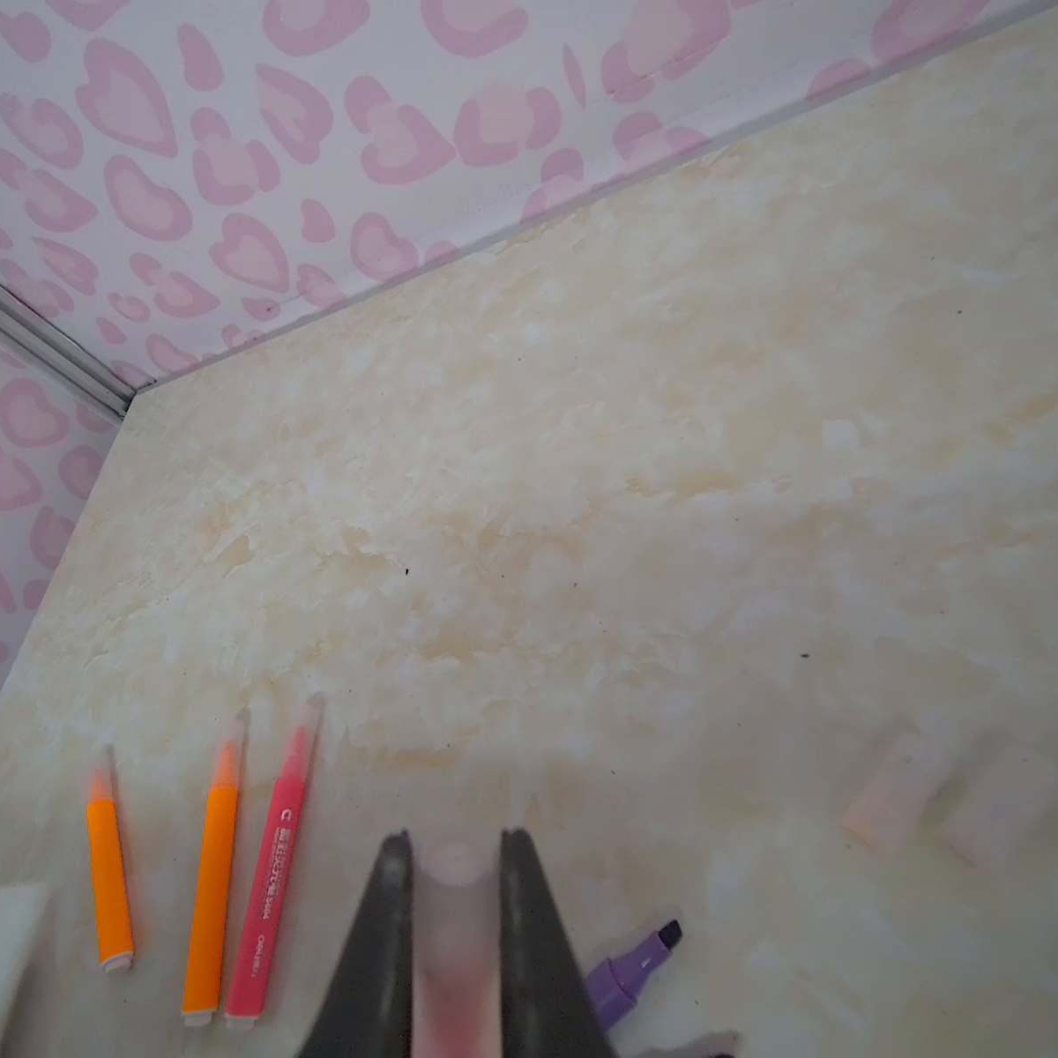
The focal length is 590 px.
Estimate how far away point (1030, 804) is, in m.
0.177
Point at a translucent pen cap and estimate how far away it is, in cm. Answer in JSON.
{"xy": [299, 751], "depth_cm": 31.7}
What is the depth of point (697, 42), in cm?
36.1
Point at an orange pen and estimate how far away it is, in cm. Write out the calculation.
Location: (99, 813)
Edge pixels: (99, 754), (118, 971)
Apparent size = sqrt((118 - 99)^2 + (971 - 754)^2) = 218 px
Physical size: about 13.7 cm
Depth = focal length * physical size / apparent size = 590 * 13.7 / 218 = 37.1 cm
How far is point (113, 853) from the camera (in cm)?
35.1
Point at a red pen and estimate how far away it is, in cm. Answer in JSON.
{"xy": [252, 972], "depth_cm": 27.0}
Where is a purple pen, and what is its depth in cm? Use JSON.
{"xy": [616, 979], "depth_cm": 20.0}
